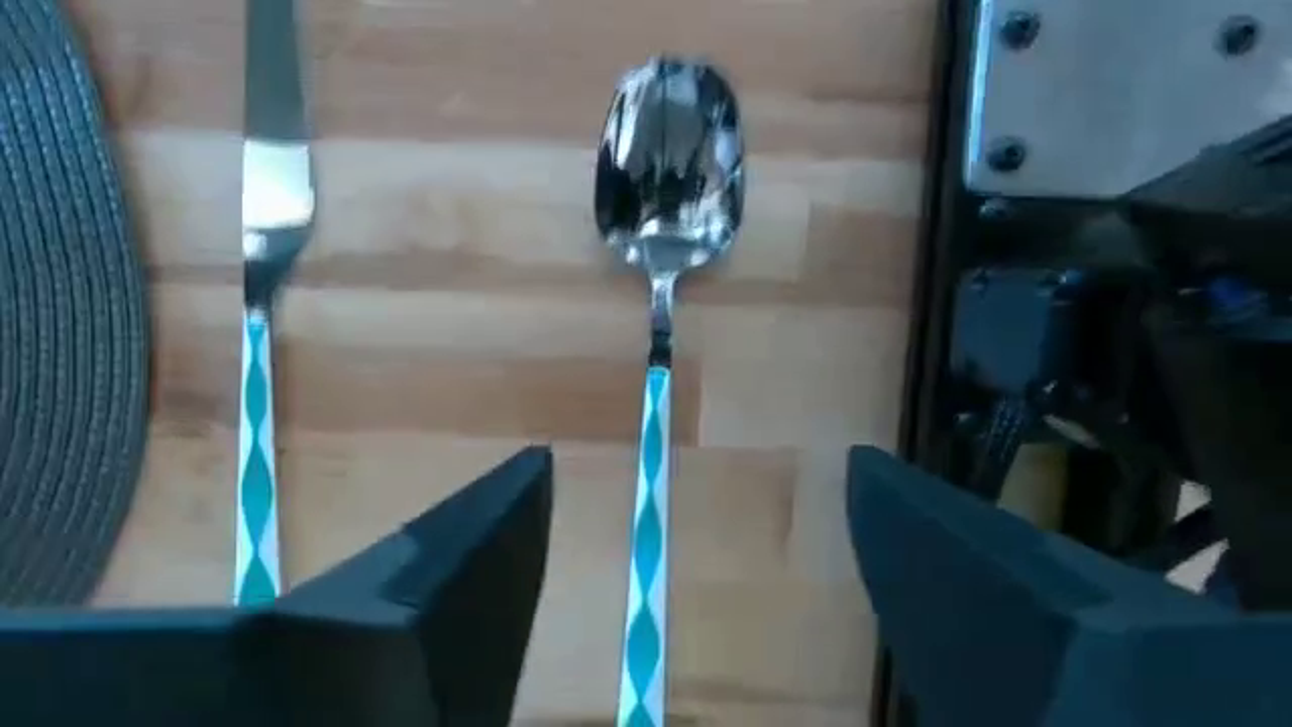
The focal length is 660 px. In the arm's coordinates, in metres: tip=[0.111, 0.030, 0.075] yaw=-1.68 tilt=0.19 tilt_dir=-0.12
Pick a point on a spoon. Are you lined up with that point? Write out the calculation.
Spoon: at (663, 303)
Where the gripper would land: (680, 375)
Offset right in the picture ≈ -0.005 m
Offset up in the picture ≈ 0.022 m
Picture right, in the arm's axes = (cos(yaw), sin(yaw)) = (cos(-1.68), sin(-1.68)) = (-0.109, -0.994)
Picture up, in the arm's axes = (-sin(yaw), cos(yaw)) = (0.994, -0.109)
Move = offset right · picture right + offset up · picture up = -0.005 · (-0.109, -0.994) + 0.022 · (0.994, -0.109) = (0.022, 0.003) m
Target = tip + move = (0.111, 0.030) + (0.022, 0.003) = (0.133, 0.033) m
Length of the move = √(0.022² + 0.003²) = 0.022 m
Lined up (within 0.02 m)? 0.022 ≥ 0.02, so no
